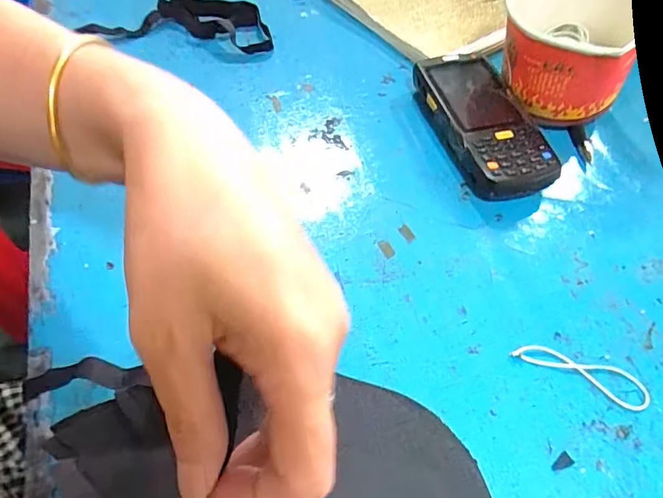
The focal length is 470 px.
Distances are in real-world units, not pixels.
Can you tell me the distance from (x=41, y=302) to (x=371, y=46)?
1.184 ft

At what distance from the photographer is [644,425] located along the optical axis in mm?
268

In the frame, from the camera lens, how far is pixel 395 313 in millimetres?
298

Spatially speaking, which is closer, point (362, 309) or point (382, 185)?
point (362, 309)

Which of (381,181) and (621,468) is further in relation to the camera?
(381,181)

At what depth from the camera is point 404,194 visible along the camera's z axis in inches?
14.08

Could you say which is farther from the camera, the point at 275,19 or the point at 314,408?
the point at 275,19

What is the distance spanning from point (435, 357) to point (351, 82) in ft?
0.864

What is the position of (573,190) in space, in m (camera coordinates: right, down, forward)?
(0.193, -0.047, 0.374)

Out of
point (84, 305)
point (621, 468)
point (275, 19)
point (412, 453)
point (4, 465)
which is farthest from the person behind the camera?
point (275, 19)

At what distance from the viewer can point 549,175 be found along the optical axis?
0.349 m

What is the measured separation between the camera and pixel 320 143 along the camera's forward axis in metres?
0.380

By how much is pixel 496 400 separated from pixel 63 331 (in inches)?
10.00

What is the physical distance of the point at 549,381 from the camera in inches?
10.94

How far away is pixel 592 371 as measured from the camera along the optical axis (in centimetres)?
28.4

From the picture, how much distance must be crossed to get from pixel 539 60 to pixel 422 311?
0.218 meters

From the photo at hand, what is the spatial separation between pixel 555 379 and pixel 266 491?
20.5 centimetres

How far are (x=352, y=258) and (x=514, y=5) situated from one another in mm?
273

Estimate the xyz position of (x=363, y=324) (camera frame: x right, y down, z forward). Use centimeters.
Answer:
(2.0, 4.7, 29.2)

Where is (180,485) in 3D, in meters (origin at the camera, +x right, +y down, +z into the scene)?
(-0.048, 0.075, 0.149)

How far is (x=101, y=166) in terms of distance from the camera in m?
0.184

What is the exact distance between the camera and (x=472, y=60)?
1.382 feet

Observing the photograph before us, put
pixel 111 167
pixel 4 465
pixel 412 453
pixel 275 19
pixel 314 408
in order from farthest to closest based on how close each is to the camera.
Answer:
1. pixel 275 19
2. pixel 4 465
3. pixel 412 453
4. pixel 111 167
5. pixel 314 408
